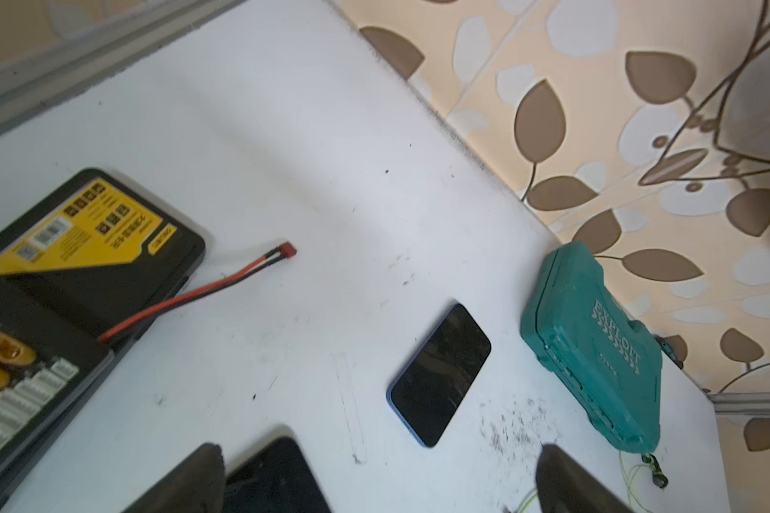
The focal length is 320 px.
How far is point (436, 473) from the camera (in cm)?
30.7
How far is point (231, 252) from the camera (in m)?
0.270
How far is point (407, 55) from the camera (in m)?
0.481
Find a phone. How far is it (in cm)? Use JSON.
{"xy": [427, 392], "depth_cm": 32.0}
